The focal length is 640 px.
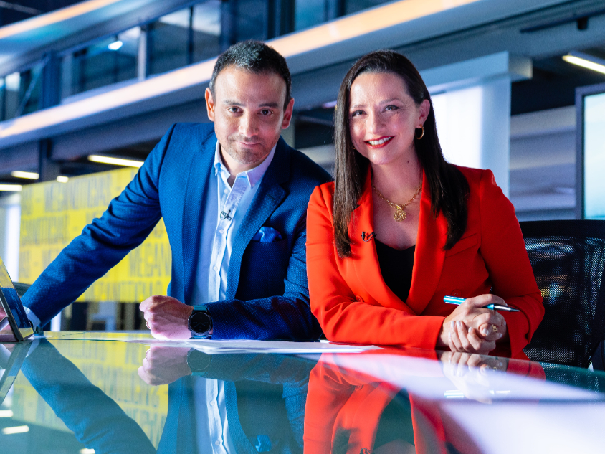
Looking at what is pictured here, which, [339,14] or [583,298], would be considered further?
[339,14]

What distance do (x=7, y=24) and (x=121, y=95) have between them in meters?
6.41

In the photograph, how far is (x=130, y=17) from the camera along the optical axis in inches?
427

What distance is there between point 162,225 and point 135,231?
5.23 metres

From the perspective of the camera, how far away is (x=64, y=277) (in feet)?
6.14

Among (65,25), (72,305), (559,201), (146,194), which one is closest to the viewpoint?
(146,194)

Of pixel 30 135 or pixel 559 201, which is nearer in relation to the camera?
pixel 30 135

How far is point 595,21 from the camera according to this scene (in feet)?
15.8

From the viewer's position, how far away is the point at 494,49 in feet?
17.4

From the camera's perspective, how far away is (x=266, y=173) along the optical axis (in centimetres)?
187

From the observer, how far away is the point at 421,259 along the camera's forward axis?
1543mm

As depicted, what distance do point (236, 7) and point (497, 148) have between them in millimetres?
3648

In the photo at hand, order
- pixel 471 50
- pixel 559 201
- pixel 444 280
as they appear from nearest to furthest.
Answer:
pixel 444 280, pixel 471 50, pixel 559 201

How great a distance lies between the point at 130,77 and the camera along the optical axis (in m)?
8.51

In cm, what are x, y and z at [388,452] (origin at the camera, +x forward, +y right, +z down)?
(46, 6, 16)

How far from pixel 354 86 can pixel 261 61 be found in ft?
0.89

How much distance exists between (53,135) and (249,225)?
9.42 metres

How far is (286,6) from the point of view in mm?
6557

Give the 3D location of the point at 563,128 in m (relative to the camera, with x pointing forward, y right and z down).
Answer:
(9.16, 3.70, -1.39)

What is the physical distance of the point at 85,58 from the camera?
931 centimetres

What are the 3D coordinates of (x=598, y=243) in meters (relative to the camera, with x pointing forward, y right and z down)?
(1.72, 0.79, 0.04)

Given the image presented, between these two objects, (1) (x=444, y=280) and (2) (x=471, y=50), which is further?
(2) (x=471, y=50)

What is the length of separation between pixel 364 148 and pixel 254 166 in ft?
1.25
